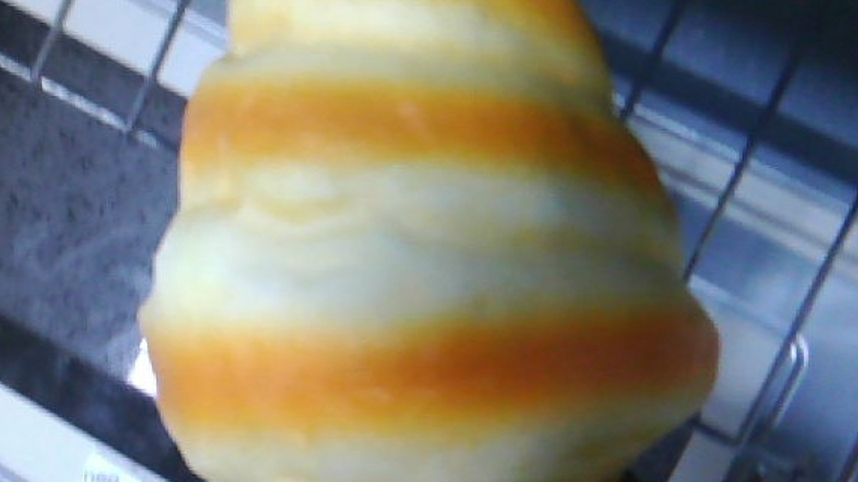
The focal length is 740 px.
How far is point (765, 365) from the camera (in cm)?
17.9
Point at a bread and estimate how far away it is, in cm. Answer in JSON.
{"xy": [424, 323], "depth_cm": 7.4}
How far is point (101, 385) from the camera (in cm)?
22.4
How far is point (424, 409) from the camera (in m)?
0.074
